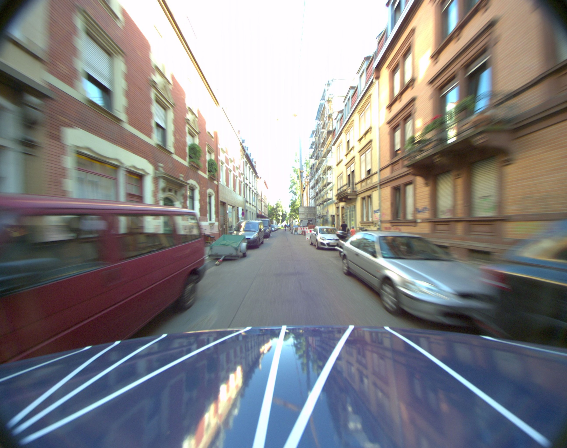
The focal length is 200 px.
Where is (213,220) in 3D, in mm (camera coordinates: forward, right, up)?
(16231, -5806, 496)

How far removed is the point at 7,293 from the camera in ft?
4.40

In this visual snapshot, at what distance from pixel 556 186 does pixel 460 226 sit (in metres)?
2.67

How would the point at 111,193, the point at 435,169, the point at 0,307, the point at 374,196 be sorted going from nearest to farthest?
the point at 0,307, the point at 111,193, the point at 435,169, the point at 374,196

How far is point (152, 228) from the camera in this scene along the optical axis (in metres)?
2.81

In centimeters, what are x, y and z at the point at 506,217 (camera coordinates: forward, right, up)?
(561, 625, 25)

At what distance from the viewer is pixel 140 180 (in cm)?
826

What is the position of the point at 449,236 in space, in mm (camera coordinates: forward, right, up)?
(7562, 6258, -396)

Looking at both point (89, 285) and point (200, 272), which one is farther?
point (200, 272)

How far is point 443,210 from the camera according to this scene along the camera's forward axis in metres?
8.05

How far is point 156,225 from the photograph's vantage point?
9.68 feet

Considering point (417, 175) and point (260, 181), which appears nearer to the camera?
point (417, 175)

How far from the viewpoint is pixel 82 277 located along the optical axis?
6.00 feet

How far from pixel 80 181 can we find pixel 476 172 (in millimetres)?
12706

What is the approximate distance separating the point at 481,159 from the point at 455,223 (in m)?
2.19

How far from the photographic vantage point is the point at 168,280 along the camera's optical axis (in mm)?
3010

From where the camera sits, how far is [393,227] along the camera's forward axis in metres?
11.4

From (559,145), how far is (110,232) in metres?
8.66

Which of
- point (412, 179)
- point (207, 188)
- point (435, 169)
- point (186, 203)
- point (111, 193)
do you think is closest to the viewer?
point (111, 193)

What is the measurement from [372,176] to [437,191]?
5956 mm

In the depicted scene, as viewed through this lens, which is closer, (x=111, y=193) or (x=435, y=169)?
(x=111, y=193)

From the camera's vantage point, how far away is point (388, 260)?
5.66m

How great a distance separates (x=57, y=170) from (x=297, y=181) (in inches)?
2876
